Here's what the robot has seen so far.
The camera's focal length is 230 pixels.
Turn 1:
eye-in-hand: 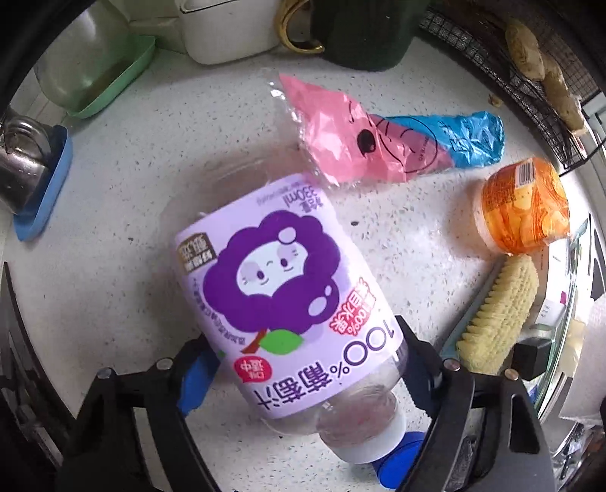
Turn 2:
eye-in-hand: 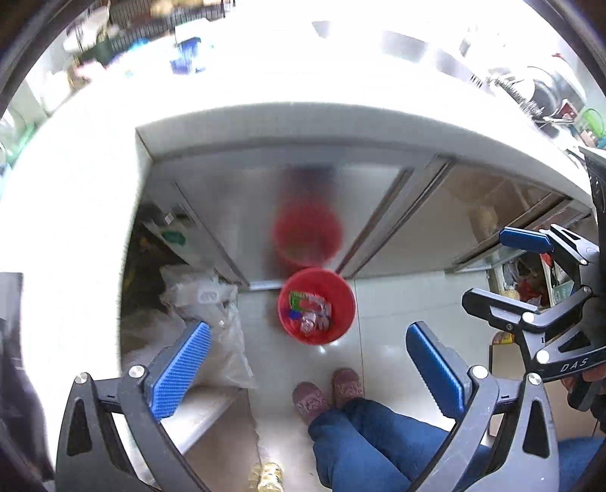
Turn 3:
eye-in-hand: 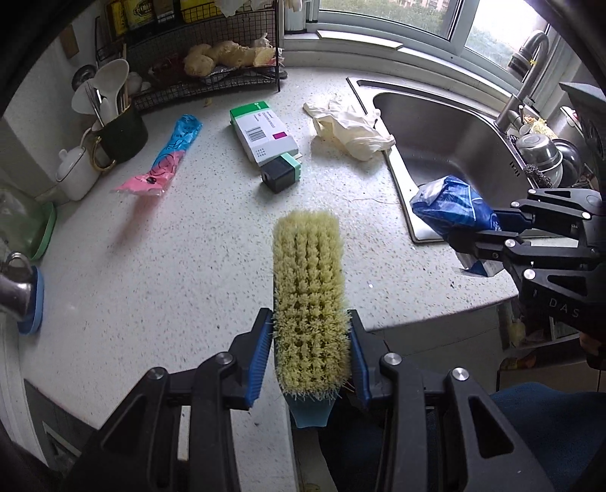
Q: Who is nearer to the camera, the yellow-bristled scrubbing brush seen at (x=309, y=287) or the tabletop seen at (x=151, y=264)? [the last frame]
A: Looks like the yellow-bristled scrubbing brush.
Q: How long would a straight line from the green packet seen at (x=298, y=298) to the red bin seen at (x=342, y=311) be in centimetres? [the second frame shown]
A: roughly 15.7 cm
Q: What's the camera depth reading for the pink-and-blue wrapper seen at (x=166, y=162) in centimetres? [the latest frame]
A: It's 26.3 cm away.
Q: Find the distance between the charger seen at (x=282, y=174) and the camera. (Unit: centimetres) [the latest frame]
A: The depth is 24.6 cm.
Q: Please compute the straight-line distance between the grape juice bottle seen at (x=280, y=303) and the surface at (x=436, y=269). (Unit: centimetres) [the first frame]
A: approx 10.5 cm
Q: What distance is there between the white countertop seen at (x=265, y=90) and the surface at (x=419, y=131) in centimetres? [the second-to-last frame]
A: I get 15.4 cm.
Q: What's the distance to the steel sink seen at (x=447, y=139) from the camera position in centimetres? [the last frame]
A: Close to 52.2 cm.
